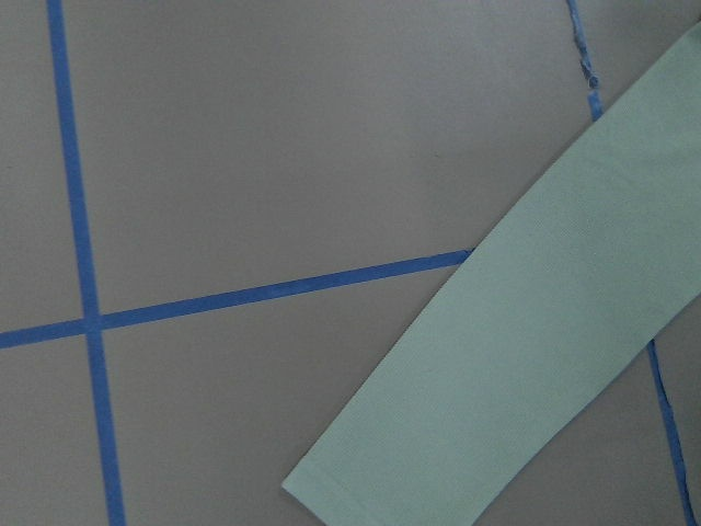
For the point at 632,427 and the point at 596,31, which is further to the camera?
the point at 596,31

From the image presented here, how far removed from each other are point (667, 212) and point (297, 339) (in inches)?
12.53

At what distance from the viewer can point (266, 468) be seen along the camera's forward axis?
345 mm

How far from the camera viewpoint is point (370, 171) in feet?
1.25

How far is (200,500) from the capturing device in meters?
0.34

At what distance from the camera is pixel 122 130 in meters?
0.36

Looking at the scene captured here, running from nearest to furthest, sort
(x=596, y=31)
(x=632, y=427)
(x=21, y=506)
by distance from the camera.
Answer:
(x=21, y=506), (x=632, y=427), (x=596, y=31)

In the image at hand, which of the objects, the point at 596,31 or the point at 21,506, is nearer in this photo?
the point at 21,506

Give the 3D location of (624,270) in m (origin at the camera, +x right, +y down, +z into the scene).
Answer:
(0.218, 0.003, 0.404)

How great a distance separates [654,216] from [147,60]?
0.41 meters

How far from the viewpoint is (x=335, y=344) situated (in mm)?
362

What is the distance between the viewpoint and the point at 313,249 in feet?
1.21

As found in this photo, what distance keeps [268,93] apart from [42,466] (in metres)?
0.29

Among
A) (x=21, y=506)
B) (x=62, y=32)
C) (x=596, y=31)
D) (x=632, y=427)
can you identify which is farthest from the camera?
(x=596, y=31)

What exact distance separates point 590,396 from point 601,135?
0.686 ft

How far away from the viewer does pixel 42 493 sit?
0.32 metres

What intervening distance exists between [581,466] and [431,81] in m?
0.31

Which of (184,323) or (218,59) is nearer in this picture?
(184,323)

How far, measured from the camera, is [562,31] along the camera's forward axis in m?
0.42

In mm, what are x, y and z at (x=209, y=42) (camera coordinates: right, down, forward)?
(-104, -165, 375)

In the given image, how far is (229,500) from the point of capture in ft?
1.11

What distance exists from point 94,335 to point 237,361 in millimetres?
94

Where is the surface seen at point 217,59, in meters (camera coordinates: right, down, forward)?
(-0.098, -0.151, 0.374)
